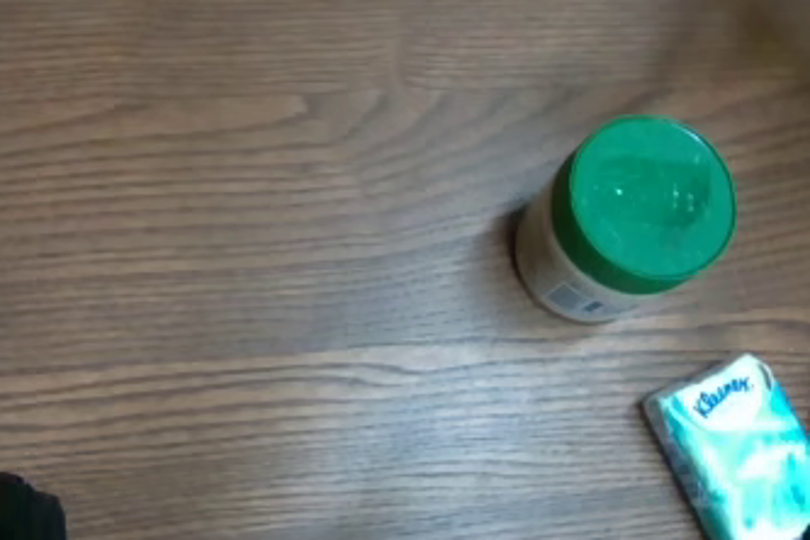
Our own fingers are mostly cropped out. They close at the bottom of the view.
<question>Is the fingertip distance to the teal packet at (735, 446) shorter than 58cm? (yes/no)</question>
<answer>yes</answer>
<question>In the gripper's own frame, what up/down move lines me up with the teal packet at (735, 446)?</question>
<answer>14.6cm down</answer>
